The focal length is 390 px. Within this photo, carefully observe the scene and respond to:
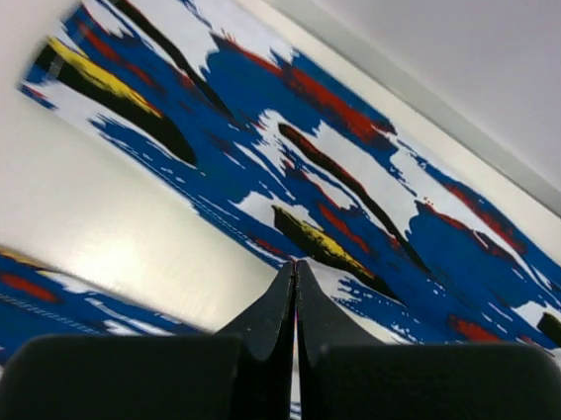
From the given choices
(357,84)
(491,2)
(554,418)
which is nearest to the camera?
(554,418)

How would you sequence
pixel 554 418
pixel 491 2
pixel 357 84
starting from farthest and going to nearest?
pixel 357 84 → pixel 491 2 → pixel 554 418

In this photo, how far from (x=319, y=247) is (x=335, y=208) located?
0.036 metres

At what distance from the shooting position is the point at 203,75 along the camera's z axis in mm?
302

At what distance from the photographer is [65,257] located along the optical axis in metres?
0.274

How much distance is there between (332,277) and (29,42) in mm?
275

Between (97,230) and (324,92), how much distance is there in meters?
0.207

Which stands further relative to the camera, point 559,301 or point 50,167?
point 559,301

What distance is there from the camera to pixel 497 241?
14.43 inches

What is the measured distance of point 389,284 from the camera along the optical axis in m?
0.335

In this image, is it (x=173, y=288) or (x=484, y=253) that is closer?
(x=173, y=288)

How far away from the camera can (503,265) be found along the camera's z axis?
366 mm

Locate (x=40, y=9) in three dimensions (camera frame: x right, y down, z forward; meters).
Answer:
(-0.164, -0.137, 0.274)

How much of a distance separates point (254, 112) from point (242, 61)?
4.1 cm

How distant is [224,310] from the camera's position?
300 millimetres

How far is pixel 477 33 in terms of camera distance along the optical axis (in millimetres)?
280

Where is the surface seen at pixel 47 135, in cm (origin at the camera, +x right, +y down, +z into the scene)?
(-16.0, -5.1, 27.4)

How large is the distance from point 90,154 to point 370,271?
237mm

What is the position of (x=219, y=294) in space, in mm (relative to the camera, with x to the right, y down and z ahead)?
(-47, 66, 300)

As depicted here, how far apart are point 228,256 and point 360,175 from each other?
0.131 m

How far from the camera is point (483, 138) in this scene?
379mm

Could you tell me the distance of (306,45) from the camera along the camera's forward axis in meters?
0.326
